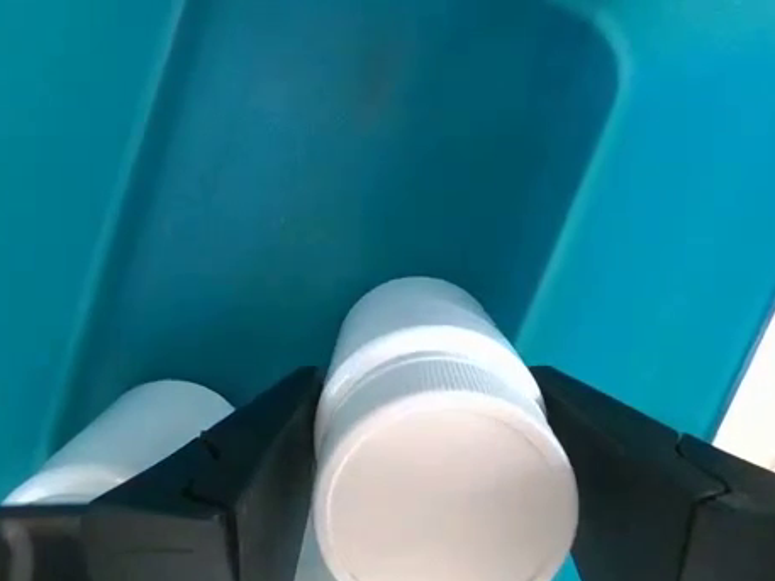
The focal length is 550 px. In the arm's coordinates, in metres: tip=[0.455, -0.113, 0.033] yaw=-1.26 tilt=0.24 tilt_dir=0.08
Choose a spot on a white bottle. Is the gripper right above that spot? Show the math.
White bottle: pixel (163, 412)
Going straight down, the gripper lands at: (438, 395)
Error right in the picture: about -0.059 m
Error up in the picture: about -0.008 m
Picture right, in the arm's axes = (cos(yaw), sin(yaw)) = (cos(-1.26), sin(-1.26)) = (0.306, -0.952)
Picture up, in the arm's axes = (-sin(yaw), cos(yaw)) = (0.952, 0.306)
Move = error right * picture right + error up * picture up = -0.059 * (0.306, -0.952) + (-0.008) * (0.952, 0.306) = (-0.026, 0.054) m
Goal = tip + move = (0.455, -0.113) + (-0.026, 0.054) = (0.429, -0.059) m
Distance to move = sqrt((-0.026)^2 + 0.054^2) = 0.060 m
Lined up (within 0.02 m)? 0.060 >= 0.02, so no
